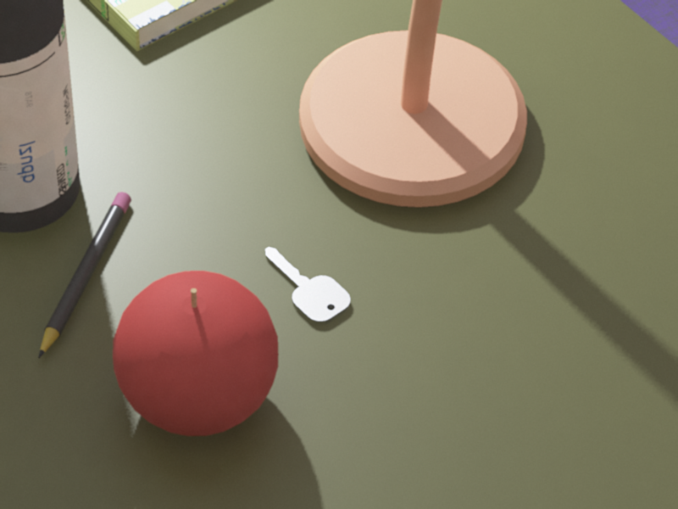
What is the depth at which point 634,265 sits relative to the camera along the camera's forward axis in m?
1.069

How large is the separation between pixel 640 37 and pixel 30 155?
1.110 ft

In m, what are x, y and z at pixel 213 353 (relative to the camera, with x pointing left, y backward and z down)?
(0.054, -0.951, 0.042)

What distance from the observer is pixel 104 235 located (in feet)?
3.486

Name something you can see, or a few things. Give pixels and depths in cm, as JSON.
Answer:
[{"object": "pen", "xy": [85, 270], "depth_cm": 104.8}]

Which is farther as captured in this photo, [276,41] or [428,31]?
[276,41]

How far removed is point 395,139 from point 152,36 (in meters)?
0.151

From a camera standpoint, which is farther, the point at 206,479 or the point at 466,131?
the point at 466,131

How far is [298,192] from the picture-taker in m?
1.094

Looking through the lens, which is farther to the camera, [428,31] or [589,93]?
[589,93]

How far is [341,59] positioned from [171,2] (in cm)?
9.8

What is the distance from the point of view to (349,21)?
117.2 cm

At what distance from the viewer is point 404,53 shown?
3.715 feet

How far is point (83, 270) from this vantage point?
1.048 m

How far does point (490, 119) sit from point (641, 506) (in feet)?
0.738

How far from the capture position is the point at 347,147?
3.574 feet

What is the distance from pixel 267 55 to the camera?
45.43 inches

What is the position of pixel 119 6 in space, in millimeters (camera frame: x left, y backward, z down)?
(114, -1152, -129)
